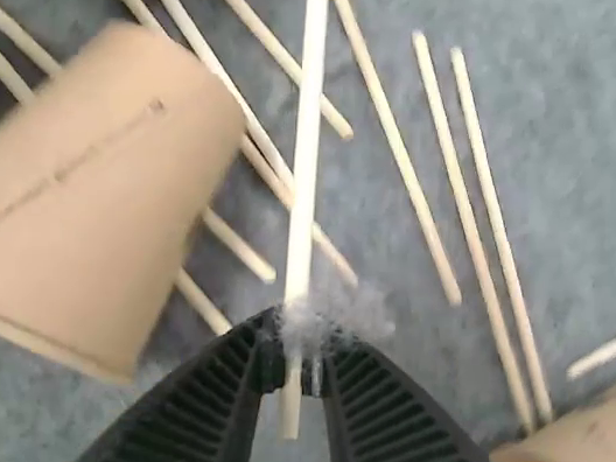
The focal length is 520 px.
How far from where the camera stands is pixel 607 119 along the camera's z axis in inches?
10.61

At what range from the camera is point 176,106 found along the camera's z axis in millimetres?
146

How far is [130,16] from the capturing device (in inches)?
8.08

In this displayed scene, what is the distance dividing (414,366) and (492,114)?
124 mm

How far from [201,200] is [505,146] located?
158 millimetres

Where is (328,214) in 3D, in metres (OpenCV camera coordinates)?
(0.009, -0.007, 0.219)

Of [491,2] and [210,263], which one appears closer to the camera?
[210,263]

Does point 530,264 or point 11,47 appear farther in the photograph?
point 530,264

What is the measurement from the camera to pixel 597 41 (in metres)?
0.274

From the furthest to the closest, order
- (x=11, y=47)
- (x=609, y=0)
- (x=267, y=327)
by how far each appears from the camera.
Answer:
(x=609, y=0), (x=11, y=47), (x=267, y=327)

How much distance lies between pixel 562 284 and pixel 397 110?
0.380 feet

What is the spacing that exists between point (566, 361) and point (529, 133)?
111 mm

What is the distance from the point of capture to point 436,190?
235 millimetres

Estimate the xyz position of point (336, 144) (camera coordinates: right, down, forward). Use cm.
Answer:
(1.2, -3.7, 22.3)

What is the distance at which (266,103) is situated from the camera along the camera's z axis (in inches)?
8.52

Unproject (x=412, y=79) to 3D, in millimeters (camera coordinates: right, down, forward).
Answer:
(47, -68, 238)

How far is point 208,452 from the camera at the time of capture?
0.286ft

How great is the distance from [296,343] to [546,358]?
16.8 cm

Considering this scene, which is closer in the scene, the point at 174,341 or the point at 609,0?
the point at 174,341

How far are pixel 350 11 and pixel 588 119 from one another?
0.445ft

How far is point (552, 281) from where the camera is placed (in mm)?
247

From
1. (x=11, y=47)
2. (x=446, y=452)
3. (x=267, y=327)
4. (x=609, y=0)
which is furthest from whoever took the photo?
(x=609, y=0)

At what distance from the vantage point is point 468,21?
251 mm
